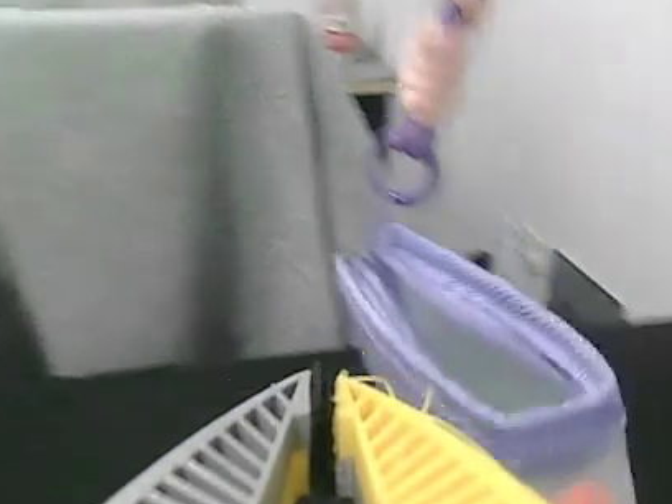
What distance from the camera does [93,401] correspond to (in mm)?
496

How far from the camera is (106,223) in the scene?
0.646 m

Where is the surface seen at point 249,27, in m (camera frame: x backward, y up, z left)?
(-0.633, 0.193, 0.075)

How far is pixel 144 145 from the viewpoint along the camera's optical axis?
2.081 feet

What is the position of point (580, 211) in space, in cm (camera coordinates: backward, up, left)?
(-156.5, 8.5, -51.9)

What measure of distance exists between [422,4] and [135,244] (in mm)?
1431

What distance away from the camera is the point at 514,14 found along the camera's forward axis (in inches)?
69.28

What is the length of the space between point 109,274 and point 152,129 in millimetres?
132

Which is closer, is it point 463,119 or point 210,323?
point 210,323

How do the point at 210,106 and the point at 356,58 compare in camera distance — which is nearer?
the point at 210,106

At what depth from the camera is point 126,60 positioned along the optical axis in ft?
1.980

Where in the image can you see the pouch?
(503, 363)

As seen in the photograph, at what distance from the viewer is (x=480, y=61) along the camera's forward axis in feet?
6.040

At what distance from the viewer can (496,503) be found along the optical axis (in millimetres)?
93

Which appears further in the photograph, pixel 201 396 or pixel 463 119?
pixel 463 119

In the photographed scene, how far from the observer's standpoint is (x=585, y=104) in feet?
4.918

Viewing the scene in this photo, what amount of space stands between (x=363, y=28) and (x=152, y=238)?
148.8cm

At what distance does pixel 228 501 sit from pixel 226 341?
24.05 inches
